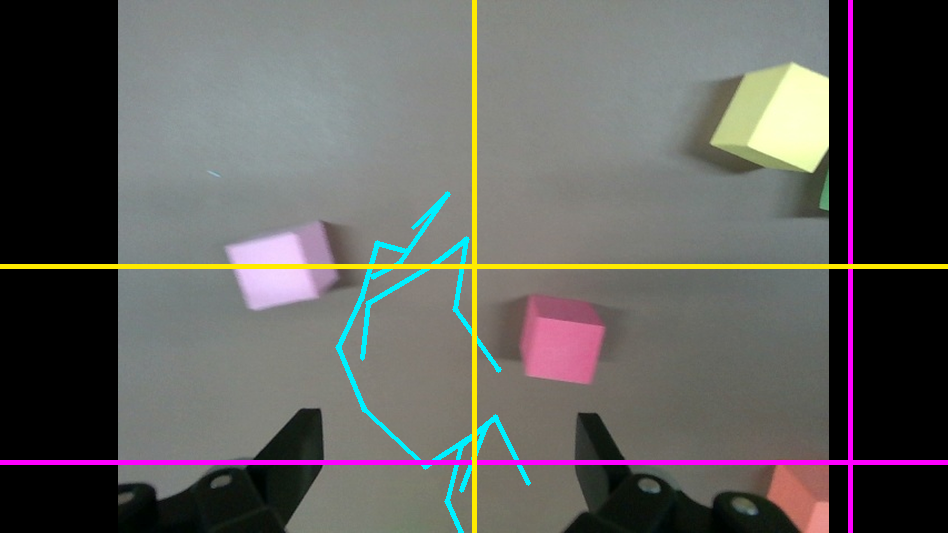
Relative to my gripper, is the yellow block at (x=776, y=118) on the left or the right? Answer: Right
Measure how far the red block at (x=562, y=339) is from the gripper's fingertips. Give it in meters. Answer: 0.236 m
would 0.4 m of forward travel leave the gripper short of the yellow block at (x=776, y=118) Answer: Nope
